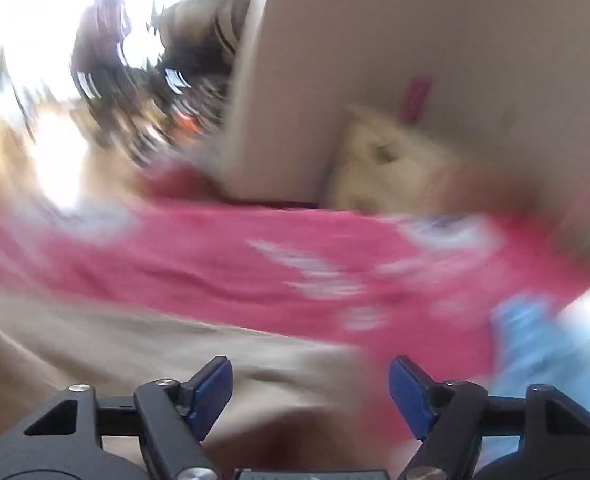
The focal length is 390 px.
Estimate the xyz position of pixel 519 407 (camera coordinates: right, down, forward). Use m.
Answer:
(0.054, 0.039, 0.076)

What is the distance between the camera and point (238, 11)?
1.41m

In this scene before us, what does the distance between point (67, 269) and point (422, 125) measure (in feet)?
3.39

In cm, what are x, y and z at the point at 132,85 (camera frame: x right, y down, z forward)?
(-82.5, -79.3, 176.3)

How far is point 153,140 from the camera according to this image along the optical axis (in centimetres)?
186.0

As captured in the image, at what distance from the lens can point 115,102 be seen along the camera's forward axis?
1.74 meters

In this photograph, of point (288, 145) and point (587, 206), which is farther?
point (288, 145)

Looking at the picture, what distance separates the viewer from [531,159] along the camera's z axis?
1060 mm

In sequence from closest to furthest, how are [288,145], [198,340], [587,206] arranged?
[198,340], [587,206], [288,145]

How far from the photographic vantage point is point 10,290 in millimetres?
303

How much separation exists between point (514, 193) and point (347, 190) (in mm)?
607

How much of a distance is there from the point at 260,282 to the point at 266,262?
0.04m

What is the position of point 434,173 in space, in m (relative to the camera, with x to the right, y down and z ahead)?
(0.351, -0.173, 0.944)

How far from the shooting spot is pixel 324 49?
4.256 feet

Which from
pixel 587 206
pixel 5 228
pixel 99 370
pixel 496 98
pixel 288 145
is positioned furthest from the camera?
pixel 288 145

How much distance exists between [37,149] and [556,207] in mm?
2363

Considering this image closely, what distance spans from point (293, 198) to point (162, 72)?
0.88 m

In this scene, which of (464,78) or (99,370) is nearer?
(99,370)

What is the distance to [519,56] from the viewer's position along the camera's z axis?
1.05m

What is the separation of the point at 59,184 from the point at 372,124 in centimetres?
135.7

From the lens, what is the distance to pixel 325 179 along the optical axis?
1608 millimetres

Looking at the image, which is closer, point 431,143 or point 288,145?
point 431,143

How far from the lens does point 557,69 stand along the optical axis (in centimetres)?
92.2
